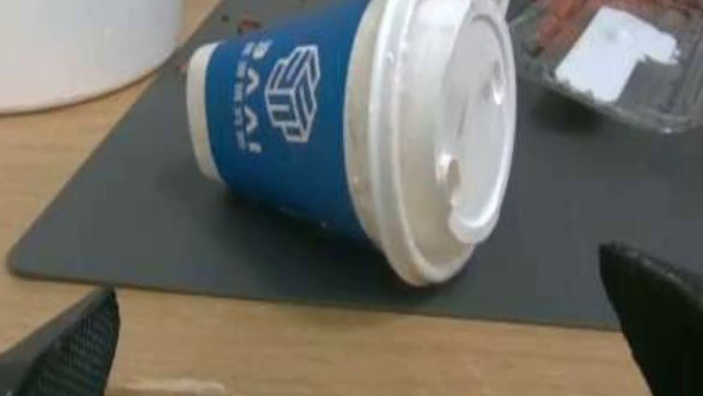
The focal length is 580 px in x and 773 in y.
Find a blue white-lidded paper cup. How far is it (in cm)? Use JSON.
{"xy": [361, 116], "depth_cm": 18.5}
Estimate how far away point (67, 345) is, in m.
0.097
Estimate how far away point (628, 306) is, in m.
0.110
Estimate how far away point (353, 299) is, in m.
0.224
